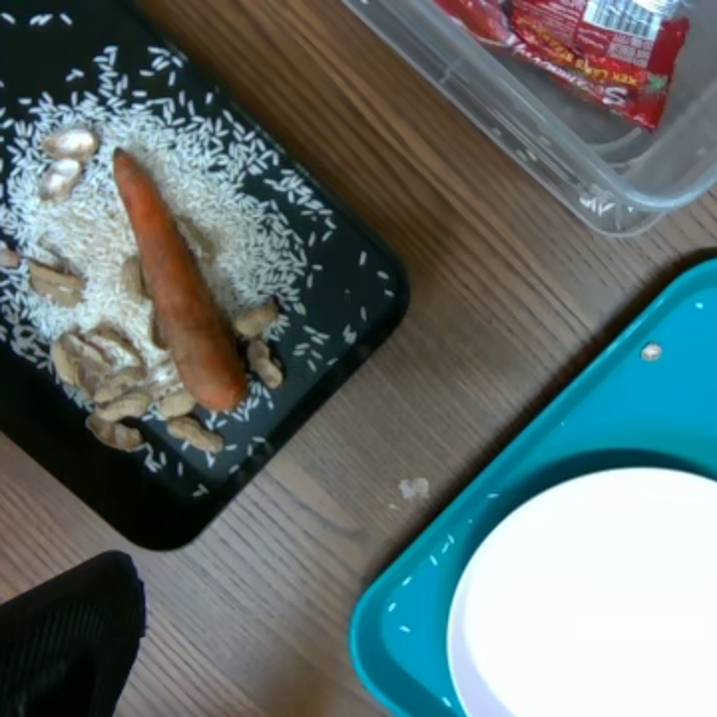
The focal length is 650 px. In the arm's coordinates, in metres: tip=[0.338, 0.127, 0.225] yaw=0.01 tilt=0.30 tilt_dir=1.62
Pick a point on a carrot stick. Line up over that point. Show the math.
Carrot stick: at (208, 365)
Where the gripper would land: (458, 357)
Error right in the picture ≈ -0.116 m
Error up in the picture ≈ -0.001 m
Picture right, in the arm's axes = (cos(yaw), sin(yaw)) = (cos(0.01), sin(0.01)) = (1.000, 0.010)
Picture up, in the arm's axes = (-sin(yaw), cos(yaw)) = (-0.010, 1.000)
Move = error right × picture right + error up × picture up = -0.116 × (1.000, 0.010) + (-0.001) × (-0.010, 1.000) = (-0.116, -0.002) m
Target = tip + move = (0.338, 0.127) + (-0.116, -0.002) = (0.222, 0.125) m
Distance to move = √((-0.116)² + (-0.002)²) = 0.116 m
Lined up to begin with (within 0.02 m)? 0.116 ≥ 0.02, so no
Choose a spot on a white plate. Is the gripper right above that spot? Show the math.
White plate: at (606, 594)
Where the gripper would land: (458, 357)
Error right in the picture ≈ 0.077 m
Error up in the picture ≈ -0.122 m
Picture right, in the arm's axes = (cos(yaw), sin(yaw)) = (cos(0.01), sin(0.01)) = (1.000, 0.010)
Picture up, in the arm's axes = (-sin(yaw), cos(yaw)) = (-0.010, 1.000)
Move = error right × picture right + error up × picture up = 0.077 × (1.000, 0.010) + (-0.122) × (-0.010, 1.000) = (0.078, -0.121) m
Target = tip + move = (0.338, 0.127) + (0.078, -0.121) = (0.416, 0.006) m
Distance to move = √(0.078² + (-0.121)²) = 0.144 m
Lined up (within 0.02 m)? 0.144 ≥ 0.02, so no
